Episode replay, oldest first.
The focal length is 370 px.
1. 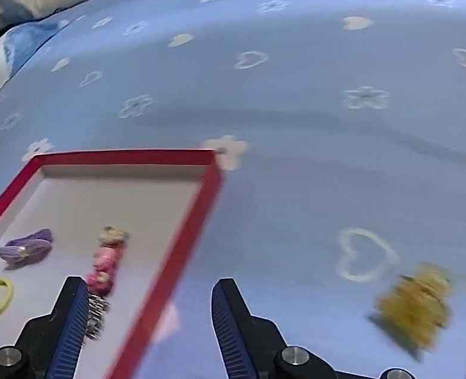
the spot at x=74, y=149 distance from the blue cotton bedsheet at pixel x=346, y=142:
28.1 centimetres
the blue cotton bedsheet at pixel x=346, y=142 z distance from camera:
27.6 centimetres
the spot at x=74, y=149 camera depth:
37.4 centimetres
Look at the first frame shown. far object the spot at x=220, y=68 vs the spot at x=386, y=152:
The spot at x=220, y=68
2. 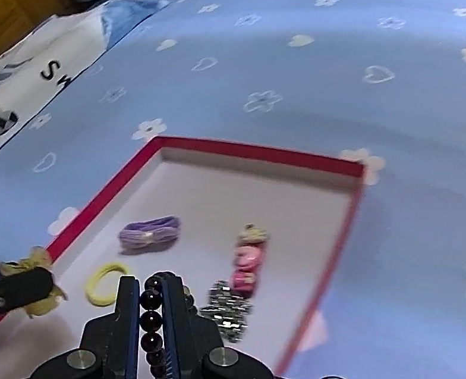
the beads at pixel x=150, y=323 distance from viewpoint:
11.5 centimetres
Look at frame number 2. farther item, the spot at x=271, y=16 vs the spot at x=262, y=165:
The spot at x=271, y=16
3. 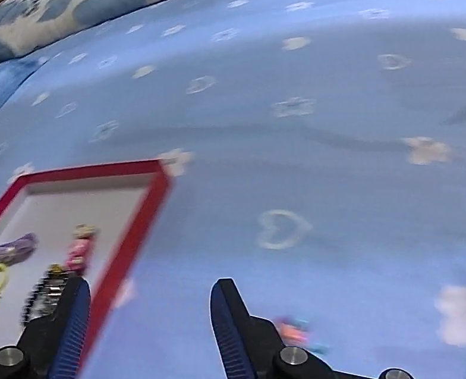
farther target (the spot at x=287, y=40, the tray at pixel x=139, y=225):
The spot at x=287, y=40
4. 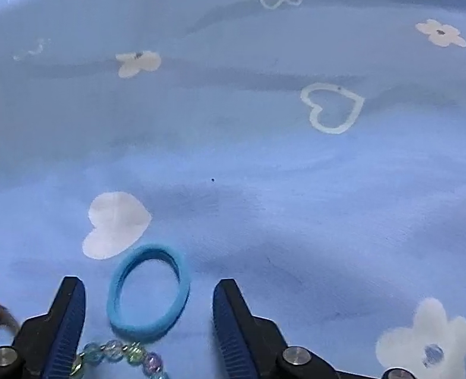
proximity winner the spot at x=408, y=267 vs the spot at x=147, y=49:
The spot at x=408, y=267
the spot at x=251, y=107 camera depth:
20.9 centimetres
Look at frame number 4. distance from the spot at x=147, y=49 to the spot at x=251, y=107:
11.5 centimetres
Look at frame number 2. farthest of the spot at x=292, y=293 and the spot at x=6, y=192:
The spot at x=6, y=192
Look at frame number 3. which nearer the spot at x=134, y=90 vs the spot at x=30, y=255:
The spot at x=30, y=255
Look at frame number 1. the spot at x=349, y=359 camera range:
16.9 centimetres
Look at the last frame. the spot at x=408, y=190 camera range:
15.5 centimetres
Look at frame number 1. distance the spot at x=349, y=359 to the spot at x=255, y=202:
12.8 centimetres
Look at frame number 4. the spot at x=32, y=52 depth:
30.6 centimetres
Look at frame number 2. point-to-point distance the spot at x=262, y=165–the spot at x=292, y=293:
12.3 centimetres
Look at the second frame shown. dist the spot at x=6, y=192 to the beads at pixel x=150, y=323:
39.8 centimetres
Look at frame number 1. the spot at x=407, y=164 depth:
24.5 centimetres
